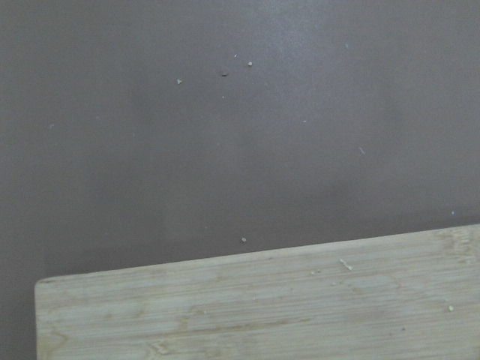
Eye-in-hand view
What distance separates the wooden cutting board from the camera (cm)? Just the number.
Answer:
19.3
